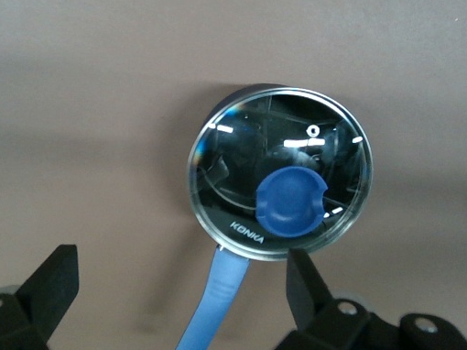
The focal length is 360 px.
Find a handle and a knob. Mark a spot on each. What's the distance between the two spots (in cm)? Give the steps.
Handle: pixel (216, 300), depth ≈ 35.6 cm
Knob: pixel (289, 202), depth ≈ 28.6 cm
Offset in the image plane ≈ 12.6 cm
Depth offset = 35.6 − 28.6 = 7.0 cm
Straight-line distance = √(offset in the image plane² + depth offset²) = √(12.6² + 7.0²) = 14.4 cm
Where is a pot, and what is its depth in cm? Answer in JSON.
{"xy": [280, 171], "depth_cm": 27.8}
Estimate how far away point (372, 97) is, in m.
0.399
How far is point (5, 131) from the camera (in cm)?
40.2
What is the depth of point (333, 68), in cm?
39.0
